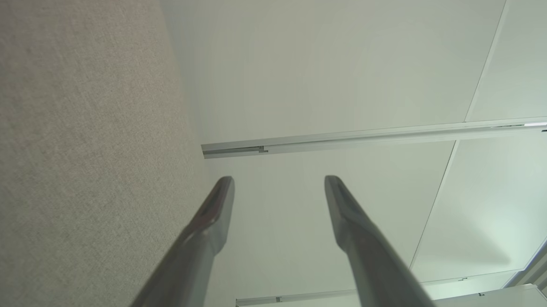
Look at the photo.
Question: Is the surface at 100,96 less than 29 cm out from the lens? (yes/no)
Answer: yes

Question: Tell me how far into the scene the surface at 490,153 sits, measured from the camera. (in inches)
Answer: The depth is 25.8 in.

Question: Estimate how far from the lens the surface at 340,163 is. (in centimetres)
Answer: Looks like 68.3 cm.

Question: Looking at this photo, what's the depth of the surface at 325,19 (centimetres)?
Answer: It's 50.6 cm away.

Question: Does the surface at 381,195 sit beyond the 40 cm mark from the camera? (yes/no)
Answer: yes

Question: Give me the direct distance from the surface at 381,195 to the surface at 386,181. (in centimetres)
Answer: Straight line: 5.8 cm.

